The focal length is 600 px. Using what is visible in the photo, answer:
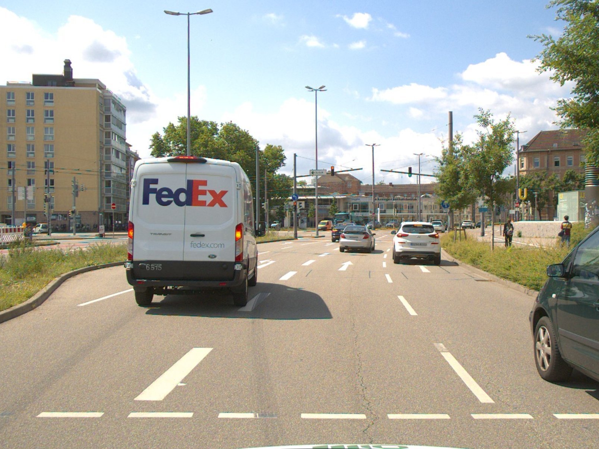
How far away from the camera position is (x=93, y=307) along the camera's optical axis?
10973mm

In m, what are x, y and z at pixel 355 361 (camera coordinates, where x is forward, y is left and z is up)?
(6.86, -0.64, -1.49)

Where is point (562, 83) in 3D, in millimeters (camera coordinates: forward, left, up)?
(10902, -4846, 2482)

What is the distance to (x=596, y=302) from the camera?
498 centimetres

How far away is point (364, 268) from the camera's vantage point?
21201 mm

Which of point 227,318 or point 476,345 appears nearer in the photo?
point 476,345

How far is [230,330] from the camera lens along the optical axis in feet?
28.6

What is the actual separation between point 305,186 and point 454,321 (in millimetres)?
44294

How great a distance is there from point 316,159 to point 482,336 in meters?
53.5

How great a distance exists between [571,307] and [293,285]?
10.1m

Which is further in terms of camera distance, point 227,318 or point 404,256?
point 404,256

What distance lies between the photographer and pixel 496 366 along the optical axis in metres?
6.70

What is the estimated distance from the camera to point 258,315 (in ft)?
33.2

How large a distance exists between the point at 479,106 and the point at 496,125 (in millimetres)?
1126

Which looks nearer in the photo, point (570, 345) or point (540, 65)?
point (570, 345)

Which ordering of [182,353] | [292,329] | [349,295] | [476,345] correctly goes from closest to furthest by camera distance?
[182,353] < [476,345] < [292,329] < [349,295]

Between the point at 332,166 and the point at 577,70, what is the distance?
4300 cm

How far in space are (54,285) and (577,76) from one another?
1133 cm

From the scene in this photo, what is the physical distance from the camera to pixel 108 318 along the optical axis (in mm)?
9710

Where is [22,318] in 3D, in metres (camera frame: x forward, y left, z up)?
(9.61, 4.29, -1.40)

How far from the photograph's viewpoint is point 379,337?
833 cm

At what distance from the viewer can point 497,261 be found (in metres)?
17.6

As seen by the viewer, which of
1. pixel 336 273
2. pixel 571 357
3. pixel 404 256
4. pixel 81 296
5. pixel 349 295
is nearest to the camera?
pixel 571 357
